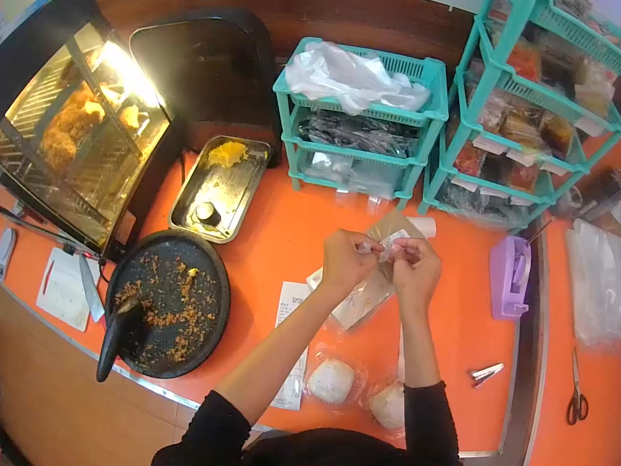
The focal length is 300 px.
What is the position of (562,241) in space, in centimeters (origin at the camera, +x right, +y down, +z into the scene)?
(65.2, 1.1, 57.5)

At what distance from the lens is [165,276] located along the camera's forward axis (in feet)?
2.18

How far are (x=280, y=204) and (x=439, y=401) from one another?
22.41 inches

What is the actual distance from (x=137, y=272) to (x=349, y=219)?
55.8cm

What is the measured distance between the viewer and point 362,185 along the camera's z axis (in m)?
0.70

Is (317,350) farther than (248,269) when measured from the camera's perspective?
No

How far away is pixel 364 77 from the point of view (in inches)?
19.90

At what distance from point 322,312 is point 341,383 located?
0.786ft

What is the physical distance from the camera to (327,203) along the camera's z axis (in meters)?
0.73

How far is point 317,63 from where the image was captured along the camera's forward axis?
498mm

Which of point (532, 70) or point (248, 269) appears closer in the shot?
point (532, 70)

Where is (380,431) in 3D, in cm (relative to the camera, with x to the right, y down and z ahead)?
(12.7, 38.1, 47.1)

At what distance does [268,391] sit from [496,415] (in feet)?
1.82

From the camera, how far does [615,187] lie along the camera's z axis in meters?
0.43

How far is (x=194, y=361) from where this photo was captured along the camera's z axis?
57.0 centimetres

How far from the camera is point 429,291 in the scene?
39.4 cm

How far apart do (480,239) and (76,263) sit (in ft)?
3.94

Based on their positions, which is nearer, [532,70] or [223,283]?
[532,70]

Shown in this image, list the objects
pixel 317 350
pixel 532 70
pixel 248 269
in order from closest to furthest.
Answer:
pixel 532 70 → pixel 317 350 → pixel 248 269

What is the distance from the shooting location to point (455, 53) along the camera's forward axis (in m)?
0.53

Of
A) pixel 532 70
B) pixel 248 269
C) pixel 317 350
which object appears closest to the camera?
pixel 532 70

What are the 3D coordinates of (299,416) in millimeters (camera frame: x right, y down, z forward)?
(-31, 374, 530)

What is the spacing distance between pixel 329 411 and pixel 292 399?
0.271ft
